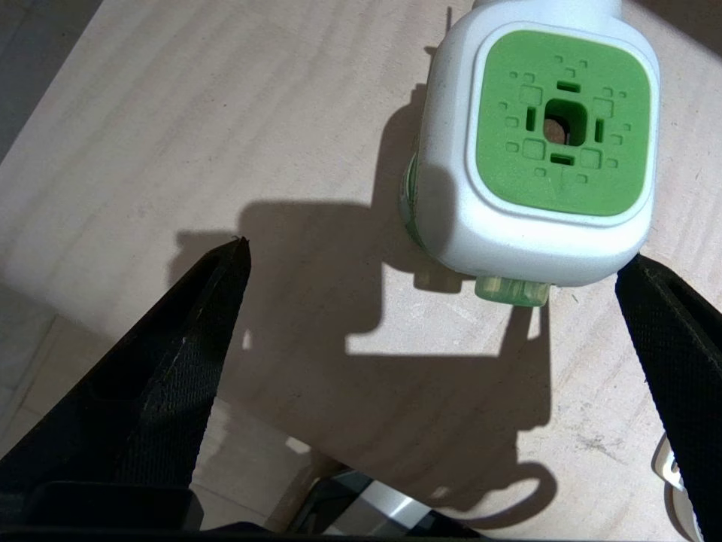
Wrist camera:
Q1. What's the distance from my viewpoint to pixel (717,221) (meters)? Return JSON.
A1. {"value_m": 0.189}

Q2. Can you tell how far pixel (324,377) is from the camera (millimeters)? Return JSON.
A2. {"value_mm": 182}

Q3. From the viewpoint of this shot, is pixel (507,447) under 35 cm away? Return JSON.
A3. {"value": true}

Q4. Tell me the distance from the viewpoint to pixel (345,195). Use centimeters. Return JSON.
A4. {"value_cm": 18.1}

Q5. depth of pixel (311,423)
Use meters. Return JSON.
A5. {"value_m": 0.183}

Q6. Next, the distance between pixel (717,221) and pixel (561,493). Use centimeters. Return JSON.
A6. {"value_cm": 12.6}

